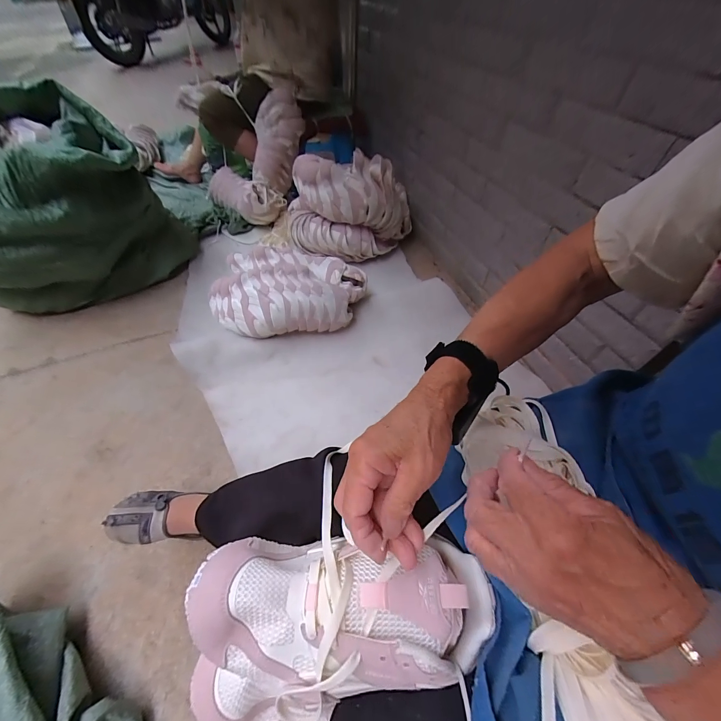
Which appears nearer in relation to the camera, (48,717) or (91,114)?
(48,717)

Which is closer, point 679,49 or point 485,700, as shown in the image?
point 485,700

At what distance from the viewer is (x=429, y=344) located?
3.122 feet

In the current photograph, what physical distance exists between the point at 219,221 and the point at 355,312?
2.519 feet

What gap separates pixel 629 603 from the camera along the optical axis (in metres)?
0.16

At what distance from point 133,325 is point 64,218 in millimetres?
318

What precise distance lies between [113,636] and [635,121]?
1.24m

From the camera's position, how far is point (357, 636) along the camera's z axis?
0.753 ft

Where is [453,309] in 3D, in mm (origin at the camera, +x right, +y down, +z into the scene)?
(296, -161, 1021)

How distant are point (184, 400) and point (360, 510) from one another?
74.0 cm

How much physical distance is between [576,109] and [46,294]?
1.43 meters

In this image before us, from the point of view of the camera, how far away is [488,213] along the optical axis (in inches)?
33.97

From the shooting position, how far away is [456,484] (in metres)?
0.32

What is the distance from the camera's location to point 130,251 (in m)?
1.05

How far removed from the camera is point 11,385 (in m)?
0.89

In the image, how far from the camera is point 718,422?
19.5 cm

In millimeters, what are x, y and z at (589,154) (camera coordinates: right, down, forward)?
(425, -382, 599)

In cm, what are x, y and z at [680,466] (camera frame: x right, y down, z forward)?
(22.0, 7.3, 22.2)

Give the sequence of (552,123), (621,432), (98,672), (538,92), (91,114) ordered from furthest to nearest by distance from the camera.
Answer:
(91,114)
(538,92)
(552,123)
(98,672)
(621,432)

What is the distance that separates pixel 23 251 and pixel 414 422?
1.15 metres

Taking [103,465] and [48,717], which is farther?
[103,465]

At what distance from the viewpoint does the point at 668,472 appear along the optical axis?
0.23 m

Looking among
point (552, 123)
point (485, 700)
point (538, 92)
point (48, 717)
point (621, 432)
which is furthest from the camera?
point (538, 92)
